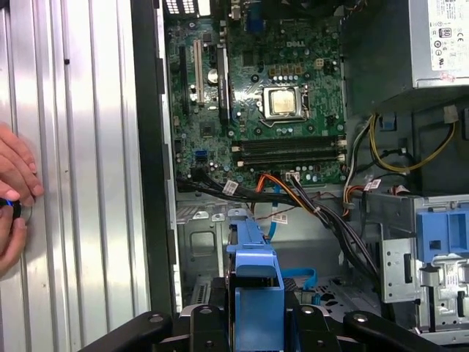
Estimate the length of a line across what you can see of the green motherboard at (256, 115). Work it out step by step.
True size ~ 20.8 cm
Edge pixels: (254, 30), (258, 174)
Apparent size = sqrt((258 - 254)**2 + (174 - 30)**2) = 144 px
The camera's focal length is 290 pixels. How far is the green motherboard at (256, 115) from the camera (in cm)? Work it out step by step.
Distance = focal length * true size / apparent size = 290 * 20.8 / 144 = 41.9 cm
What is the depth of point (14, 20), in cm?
42.2
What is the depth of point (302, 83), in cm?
41.6
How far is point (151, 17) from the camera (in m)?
0.253
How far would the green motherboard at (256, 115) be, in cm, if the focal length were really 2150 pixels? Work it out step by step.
Distance = focal length * true size / apparent size = 2150 * 20.8 / 144 = 310.6 cm
